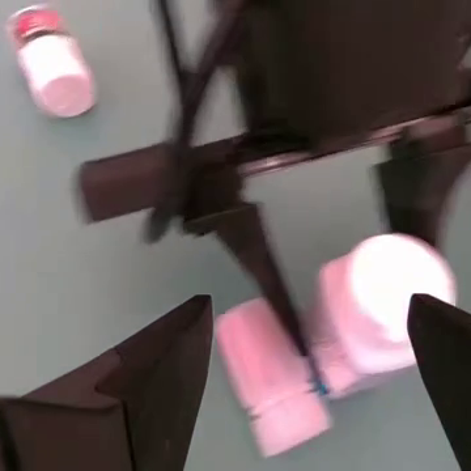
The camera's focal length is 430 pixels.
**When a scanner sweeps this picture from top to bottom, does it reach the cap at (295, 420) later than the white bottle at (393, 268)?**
yes

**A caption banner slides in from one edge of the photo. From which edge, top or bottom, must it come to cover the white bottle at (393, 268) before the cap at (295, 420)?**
top

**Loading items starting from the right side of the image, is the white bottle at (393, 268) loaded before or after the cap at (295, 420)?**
before

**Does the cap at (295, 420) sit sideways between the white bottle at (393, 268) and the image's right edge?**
no

